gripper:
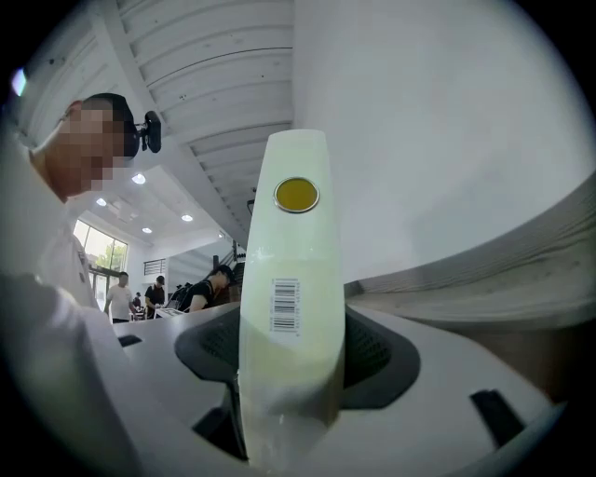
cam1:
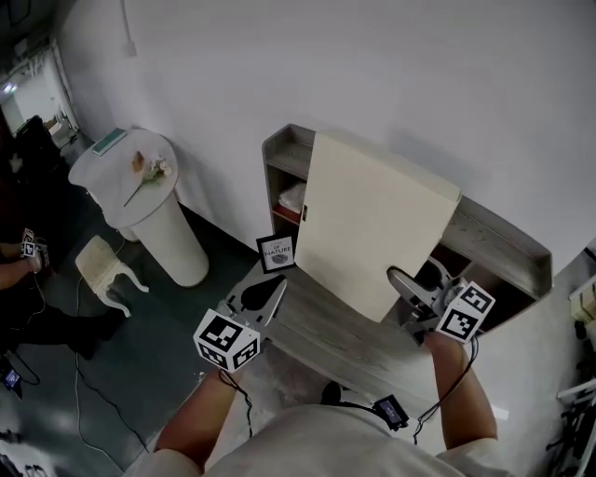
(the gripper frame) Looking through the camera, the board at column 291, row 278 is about 9.5 cm away.
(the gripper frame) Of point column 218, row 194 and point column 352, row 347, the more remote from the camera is point column 218, row 194.
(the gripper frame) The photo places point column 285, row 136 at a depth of 12.7 cm.
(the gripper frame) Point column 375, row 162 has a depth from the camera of 34.0 cm.
